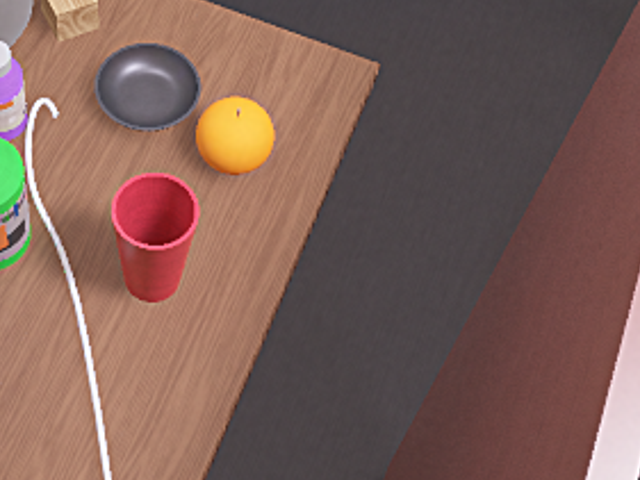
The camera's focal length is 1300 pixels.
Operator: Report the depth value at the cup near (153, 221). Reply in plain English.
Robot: The camera is separated from the cup near (153, 221) by 102.3 centimeters.
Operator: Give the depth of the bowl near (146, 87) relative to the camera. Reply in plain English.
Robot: The bowl near (146, 87) is at a depth of 113.6 centimeters.
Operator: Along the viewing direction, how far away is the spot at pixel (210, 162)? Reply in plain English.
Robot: From where the picture was taken, the spot at pixel (210, 162) is about 108.0 centimeters away.
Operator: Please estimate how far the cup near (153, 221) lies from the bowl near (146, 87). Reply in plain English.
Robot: In the real scene, the cup near (153, 221) and the bowl near (146, 87) are separated by 16.7 centimeters, point to point.
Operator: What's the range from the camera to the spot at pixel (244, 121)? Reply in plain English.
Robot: The camera is separated from the spot at pixel (244, 121) by 106.5 centimeters.
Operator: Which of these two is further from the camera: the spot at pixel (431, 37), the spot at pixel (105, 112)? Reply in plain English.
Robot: Seen from the camera, of the spot at pixel (431, 37) and the spot at pixel (105, 112) the further one is the spot at pixel (431, 37).
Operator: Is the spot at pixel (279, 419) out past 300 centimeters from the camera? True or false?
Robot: false
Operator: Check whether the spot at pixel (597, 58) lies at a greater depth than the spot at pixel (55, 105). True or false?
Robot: true
